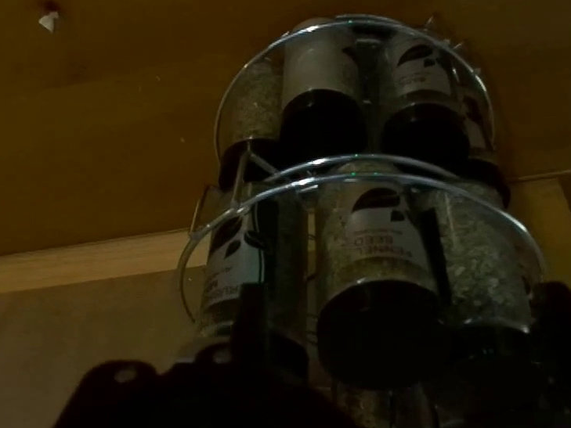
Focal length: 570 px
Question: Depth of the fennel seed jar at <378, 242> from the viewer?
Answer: approx. 19.2 centimetres

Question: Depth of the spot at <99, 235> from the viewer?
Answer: approx. 51.7 centimetres

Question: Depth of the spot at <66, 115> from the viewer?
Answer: approx. 42.5 centimetres

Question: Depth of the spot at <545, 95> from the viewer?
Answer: approx. 37.9 centimetres

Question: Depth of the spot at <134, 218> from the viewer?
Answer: approx. 49.7 centimetres

